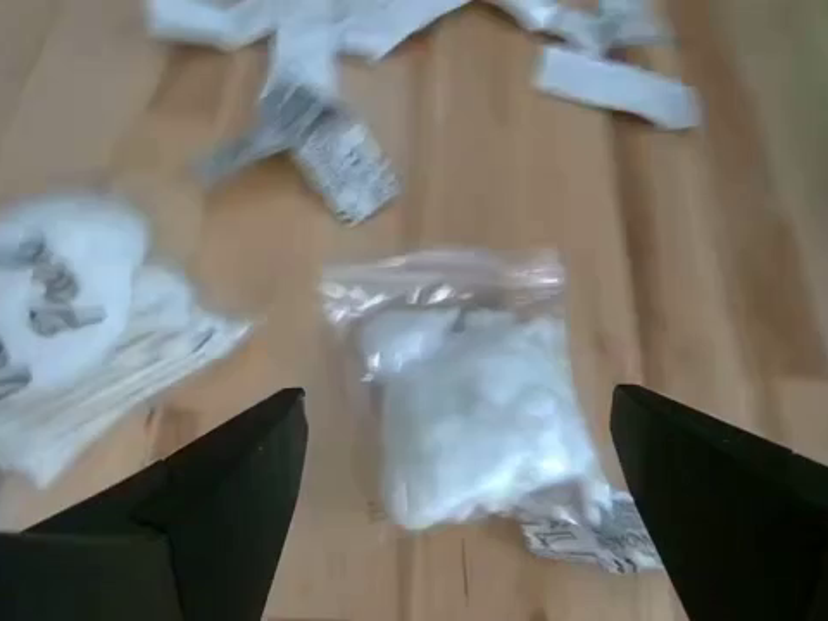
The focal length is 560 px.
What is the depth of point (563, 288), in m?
0.232
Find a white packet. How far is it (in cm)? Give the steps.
Position in the image: (445, 316)
Endpoints: (377, 413), (569, 371)
Size in pixels = sqrt((569 - 377)^2 + (413 - 371)^2) = 197 px
True size: about 6.8 cm
Distance = focal length * true size / size in pixels = 560 * 6.8 / 197 = 19.3 cm
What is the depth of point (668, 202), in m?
0.260
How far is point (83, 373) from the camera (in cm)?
17.1
